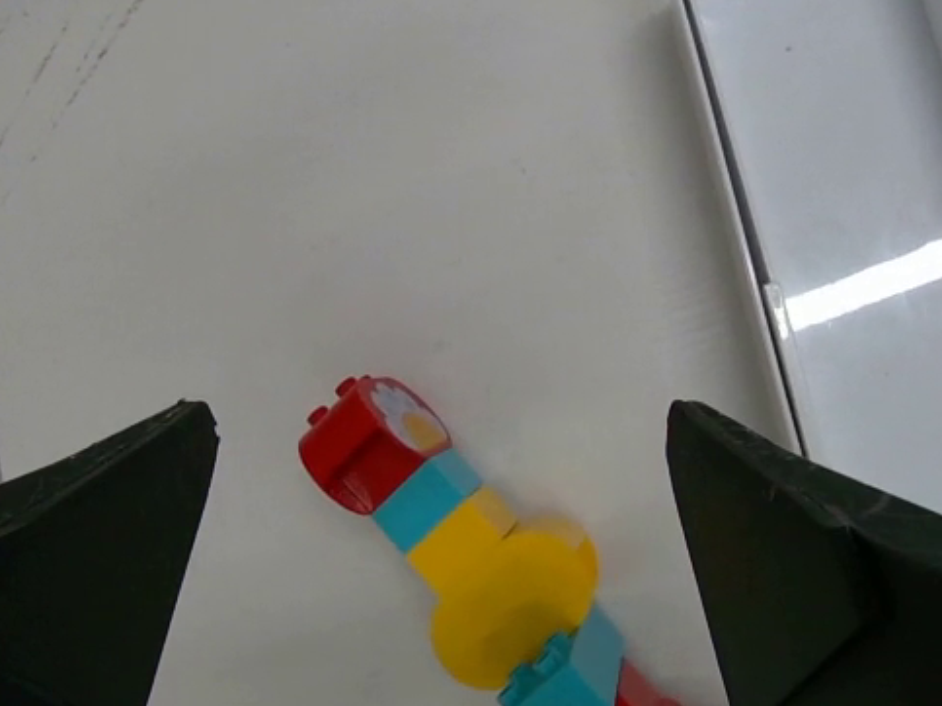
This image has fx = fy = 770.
What's the camera depth reading for the small red lego @ [361, 449]? Tell me briefly. Around 26.4 centimeters.
Teleop here, how wide is the small red lego @ [361, 449] so I can set the jaws? Tell me briefly. It measures about 3.6 centimeters.
What's the as-the-crow-flies distance from the small red lego @ [361, 449] to the white tray @ [884, 10]? Tell me briefly. Roughly 24.5 centimeters in a straight line.
